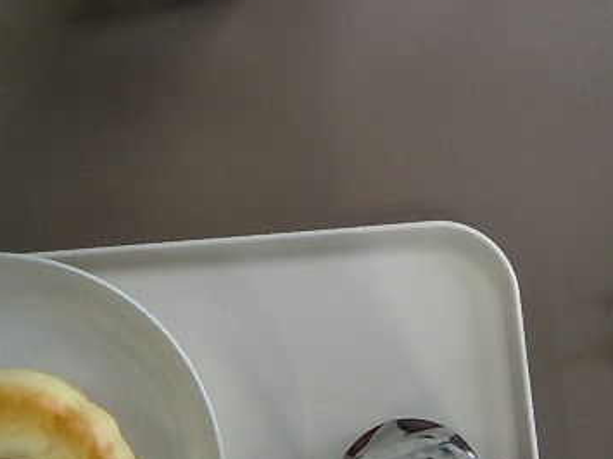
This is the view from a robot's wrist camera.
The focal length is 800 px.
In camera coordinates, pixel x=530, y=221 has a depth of 36 cm.
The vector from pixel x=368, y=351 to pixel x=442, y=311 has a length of 4 cm.
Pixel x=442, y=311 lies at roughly 35 cm from the camera.
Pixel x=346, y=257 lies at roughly 36 cm from the camera.
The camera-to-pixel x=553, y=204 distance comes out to 36 cm.
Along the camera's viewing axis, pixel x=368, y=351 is 35 cm out.
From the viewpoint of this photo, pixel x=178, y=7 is 39 cm away.
